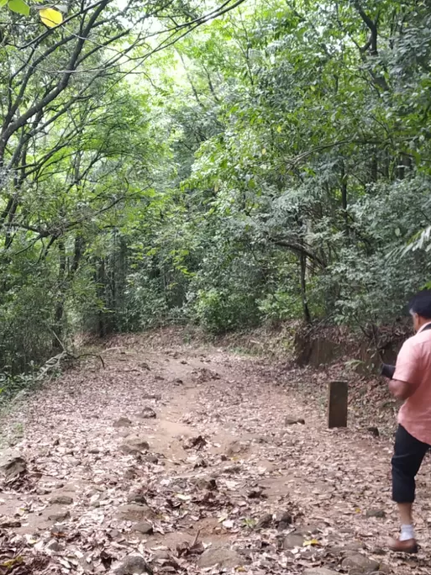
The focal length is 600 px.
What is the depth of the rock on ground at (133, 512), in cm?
512.9
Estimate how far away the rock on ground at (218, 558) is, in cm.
419.5
